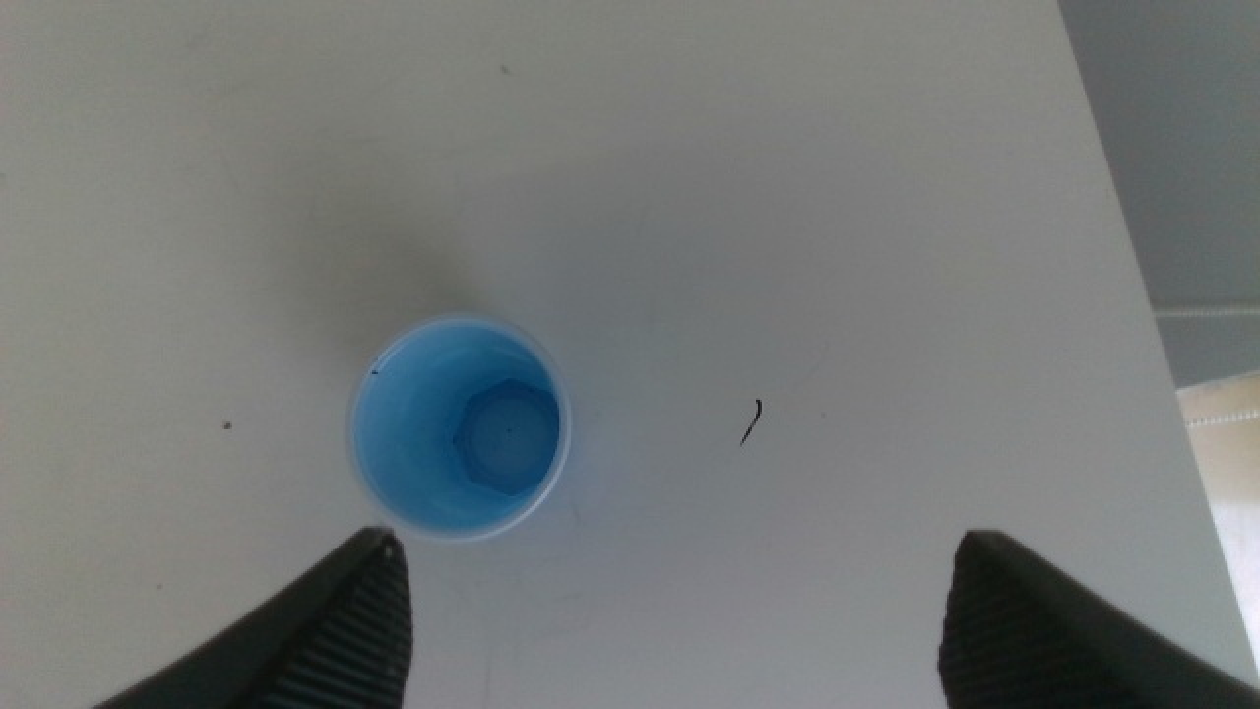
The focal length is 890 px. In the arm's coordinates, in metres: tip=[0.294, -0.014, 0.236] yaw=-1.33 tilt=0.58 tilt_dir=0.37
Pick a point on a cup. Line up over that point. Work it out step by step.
Cup: at (461, 424)
Going straight down, the gripper lands at: (697, 575)
Offset right in the picture ~ -0.092 m
Offset up in the picture ~ 0.058 m
Picture right, in the arm's axes = (cos(yaw), sin(yaw)) = (cos(-1.33), sin(-1.33)) = (0.238, -0.971)
Picture up, in the arm's axes = (-sin(yaw), cos(yaw)) = (0.971, 0.238)
Move = offset right * picture right + offset up * picture up = -0.092 * (0.238, -0.971) + 0.058 * (0.971, 0.238) = (0.034, 0.103) m
Goal = tip + move = (0.294, -0.014) + (0.034, 0.103) = (0.328, 0.089) m
Distance to move = sqrt(0.034**2 + 0.103**2) = 0.108 m
Lined up before the move (within 0.02 m)? 0.108 >= 0.02, so no
